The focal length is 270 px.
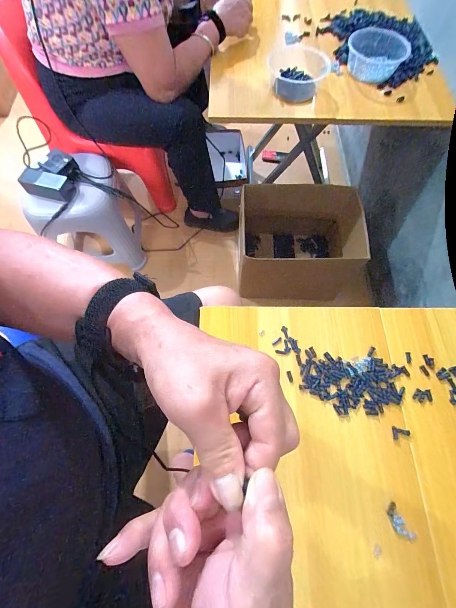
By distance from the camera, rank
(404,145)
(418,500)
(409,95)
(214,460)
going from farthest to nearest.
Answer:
(404,145) → (409,95) → (418,500) → (214,460)

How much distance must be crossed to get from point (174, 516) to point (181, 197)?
1.137 m

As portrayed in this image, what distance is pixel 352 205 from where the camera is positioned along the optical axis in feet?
3.023

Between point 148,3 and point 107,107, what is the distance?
0.277 meters

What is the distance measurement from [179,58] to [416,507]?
3.359ft

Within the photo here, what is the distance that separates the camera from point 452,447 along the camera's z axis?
1.219 ft

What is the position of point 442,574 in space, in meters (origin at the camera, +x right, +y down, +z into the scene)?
(0.250, 0.316, 0.321)

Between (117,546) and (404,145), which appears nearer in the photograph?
(117,546)

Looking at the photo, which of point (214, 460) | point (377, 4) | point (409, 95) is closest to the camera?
point (214, 460)

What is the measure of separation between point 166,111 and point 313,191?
505 mm

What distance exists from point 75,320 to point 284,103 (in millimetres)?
741

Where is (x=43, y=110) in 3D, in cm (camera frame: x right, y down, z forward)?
(-58.1, -61.1, 86.8)

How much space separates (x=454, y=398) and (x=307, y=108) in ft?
2.276

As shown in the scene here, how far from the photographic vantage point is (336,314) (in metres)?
0.448

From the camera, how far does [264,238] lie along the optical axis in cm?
111.5

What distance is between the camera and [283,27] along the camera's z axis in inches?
32.51

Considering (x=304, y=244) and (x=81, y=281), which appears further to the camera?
(x=304, y=244)

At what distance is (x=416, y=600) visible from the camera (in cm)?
31.3

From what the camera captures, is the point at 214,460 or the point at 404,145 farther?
the point at 404,145

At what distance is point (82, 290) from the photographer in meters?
0.210

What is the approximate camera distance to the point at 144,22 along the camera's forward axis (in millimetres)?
623

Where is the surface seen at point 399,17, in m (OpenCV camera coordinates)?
(0.491, -0.821, 0.788)

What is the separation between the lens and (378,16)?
787 millimetres
